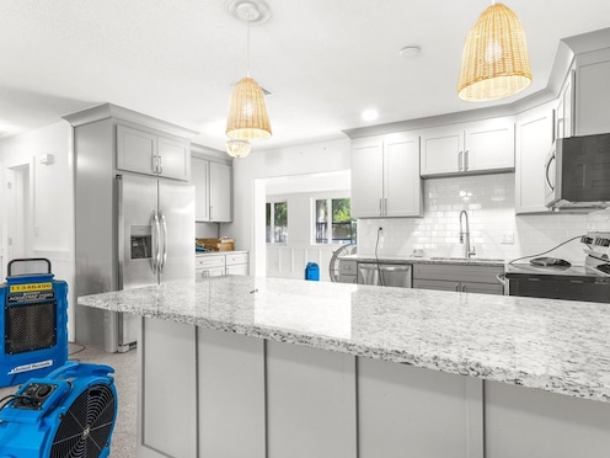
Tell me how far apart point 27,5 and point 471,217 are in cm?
434

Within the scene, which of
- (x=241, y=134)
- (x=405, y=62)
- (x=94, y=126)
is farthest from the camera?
(x=94, y=126)

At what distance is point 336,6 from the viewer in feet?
7.31

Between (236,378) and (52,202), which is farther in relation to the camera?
(52,202)

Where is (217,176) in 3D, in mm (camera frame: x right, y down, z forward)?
(-1391, -824, 5997)

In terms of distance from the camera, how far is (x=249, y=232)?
6082 mm

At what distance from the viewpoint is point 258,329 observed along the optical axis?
1167 millimetres

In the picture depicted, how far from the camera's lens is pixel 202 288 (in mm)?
1938

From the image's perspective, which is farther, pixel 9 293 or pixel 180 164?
pixel 180 164

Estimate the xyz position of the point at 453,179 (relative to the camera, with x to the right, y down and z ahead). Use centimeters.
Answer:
(177, -59, 454)

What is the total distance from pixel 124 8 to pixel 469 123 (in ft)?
11.3

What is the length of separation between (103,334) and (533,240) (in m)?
4.66

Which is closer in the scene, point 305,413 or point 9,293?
point 305,413

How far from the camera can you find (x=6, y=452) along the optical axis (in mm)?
1579

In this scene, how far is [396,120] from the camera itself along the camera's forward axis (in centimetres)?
444

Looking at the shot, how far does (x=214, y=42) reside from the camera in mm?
2613

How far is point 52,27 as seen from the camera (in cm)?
245

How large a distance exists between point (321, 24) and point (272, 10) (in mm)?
329

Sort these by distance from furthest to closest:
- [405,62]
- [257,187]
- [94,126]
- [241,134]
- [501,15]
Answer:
[257,187] > [94,126] > [405,62] > [241,134] > [501,15]

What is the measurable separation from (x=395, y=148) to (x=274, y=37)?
2.41 meters

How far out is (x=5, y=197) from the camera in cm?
513

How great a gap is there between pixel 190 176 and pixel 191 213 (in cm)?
54

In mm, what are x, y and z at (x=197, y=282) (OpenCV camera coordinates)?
(-618, 308, 2173)
